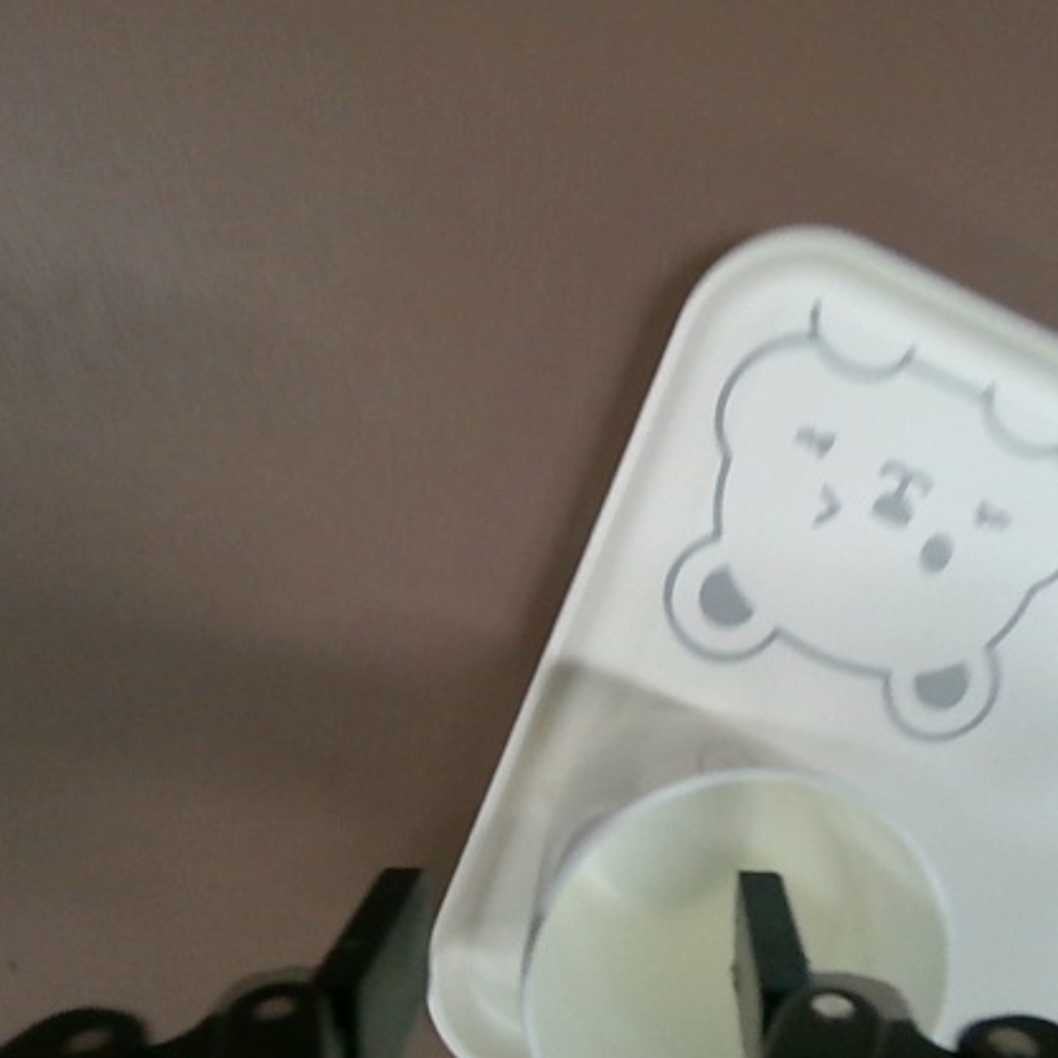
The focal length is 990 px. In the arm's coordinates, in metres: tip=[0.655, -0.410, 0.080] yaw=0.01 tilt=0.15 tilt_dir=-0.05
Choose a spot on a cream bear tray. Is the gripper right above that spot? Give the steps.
Cream bear tray: at (917, 554)
Where the gripper would land: (551, 815)
Gap right in the picture ≈ 0.094 m
Gap up in the picture ≈ 0.059 m
Picture right, in the arm's axes = (cos(yaw), sin(yaw)) = (cos(0.01), sin(0.01)) = (1.000, 0.010)
Picture up, in the arm's axes = (-sin(yaw), cos(yaw)) = (-0.010, 1.000)
Move = gap right × picture right + gap up × picture up = 0.094 × (1.000, 0.010) + 0.059 × (-0.010, 1.000) = (0.093, 0.060) m
Goal = tip + move = (0.655, -0.410) + (0.093, 0.060) = (0.748, -0.350) m
Length of the move = √(0.093² + 0.060²) = 0.111 m
Lined up (within 0.02 m)? 0.111 ≥ 0.02, so no
